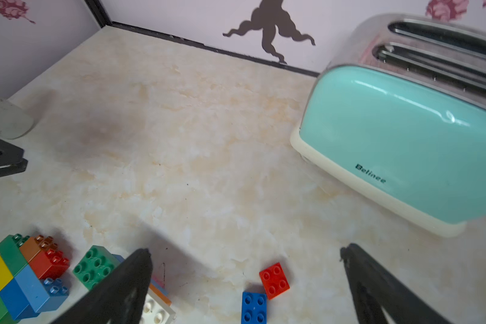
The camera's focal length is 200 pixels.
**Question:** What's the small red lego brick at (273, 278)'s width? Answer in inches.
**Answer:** 1.3 in.

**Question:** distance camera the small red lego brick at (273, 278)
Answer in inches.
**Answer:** 11.3 in.

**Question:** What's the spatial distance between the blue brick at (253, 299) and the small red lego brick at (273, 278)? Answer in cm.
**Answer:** 3.7 cm.

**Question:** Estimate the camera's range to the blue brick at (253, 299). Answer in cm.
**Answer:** 27.2 cm.

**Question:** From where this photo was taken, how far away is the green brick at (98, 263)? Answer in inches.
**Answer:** 9.8 in.

